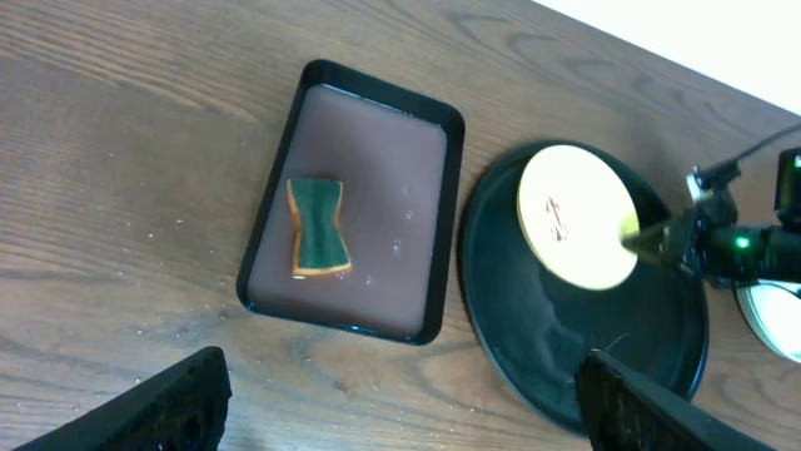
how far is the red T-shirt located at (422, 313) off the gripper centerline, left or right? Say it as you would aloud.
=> no red T-shirt in this image
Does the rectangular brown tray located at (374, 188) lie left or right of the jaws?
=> left
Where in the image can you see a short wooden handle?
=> not found
